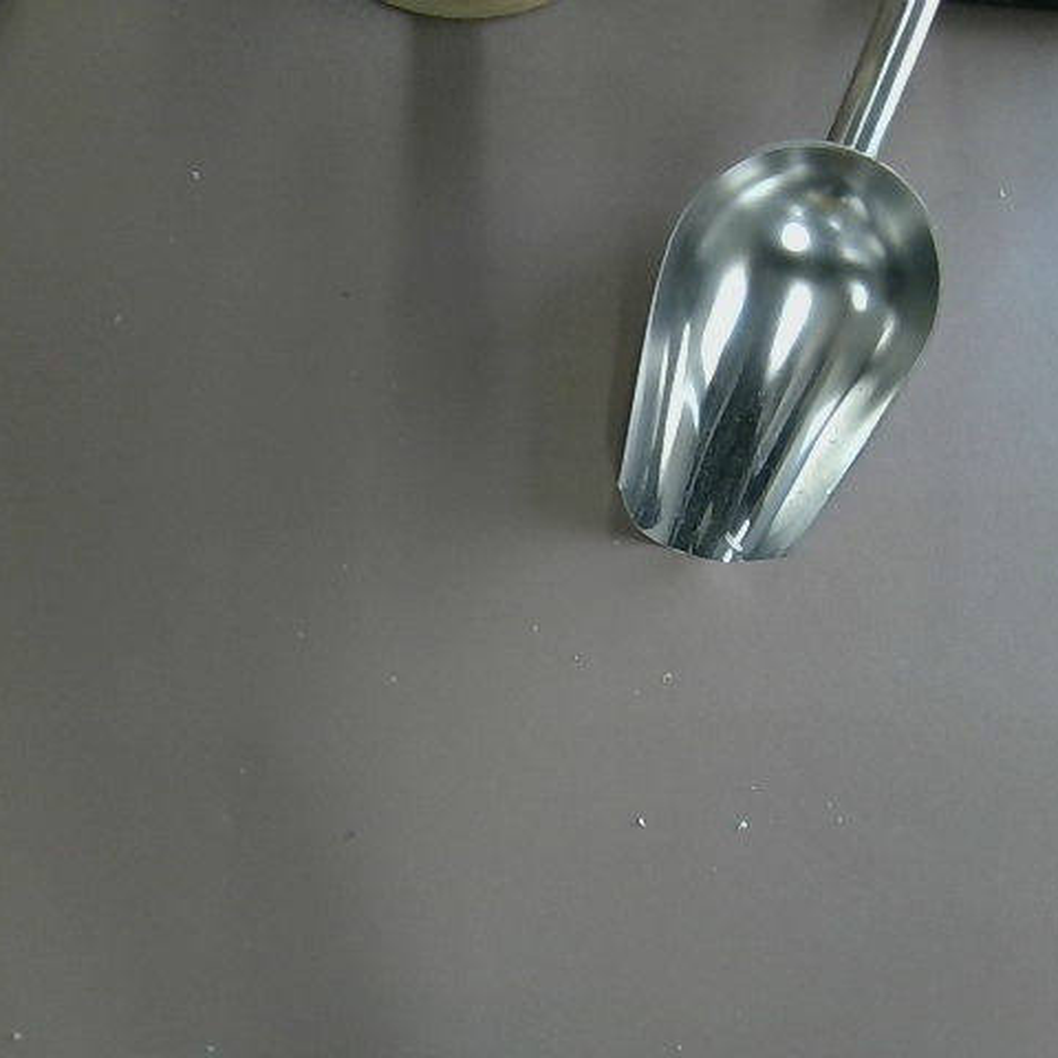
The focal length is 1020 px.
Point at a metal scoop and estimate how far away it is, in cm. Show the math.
Position in the image: (792, 309)
Edges: (730, 561), (848, 86)
Size in pixels = √((848 − 730)² + (561 − 86)²) = 489 px
Actual size ≈ 16.6 cm
Distance from the camera = focal length × actual size ÷ size in pixels = 1020 × 16.6 ÷ 489 = 34.6 cm
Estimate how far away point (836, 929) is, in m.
0.39
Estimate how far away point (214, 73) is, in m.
0.36
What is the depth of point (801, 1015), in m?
0.39
